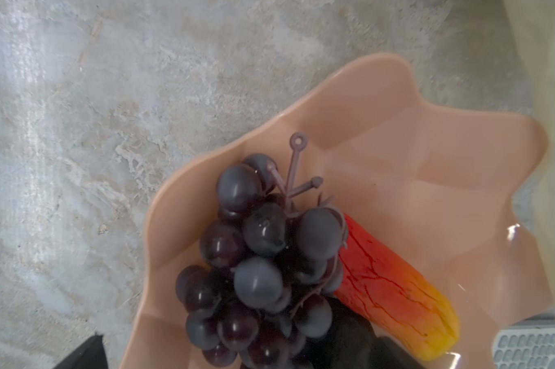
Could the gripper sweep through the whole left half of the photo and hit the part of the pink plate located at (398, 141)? No
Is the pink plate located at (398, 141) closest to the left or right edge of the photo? Right
